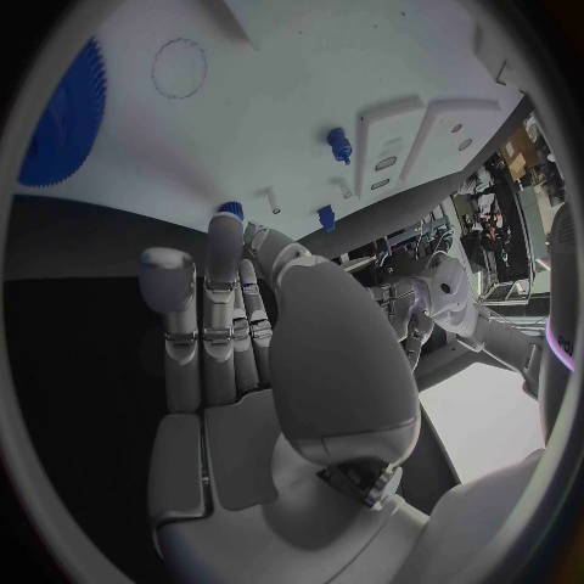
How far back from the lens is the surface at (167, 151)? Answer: Approximately 6.1 cm.
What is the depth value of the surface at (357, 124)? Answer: Approximately 8.7 cm.
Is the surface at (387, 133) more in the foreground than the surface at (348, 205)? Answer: Yes.
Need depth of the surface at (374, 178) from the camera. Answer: Approximately 14.4 cm.
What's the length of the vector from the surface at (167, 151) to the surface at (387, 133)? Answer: Approximately 14.6 cm.
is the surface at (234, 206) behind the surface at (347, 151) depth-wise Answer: Yes.
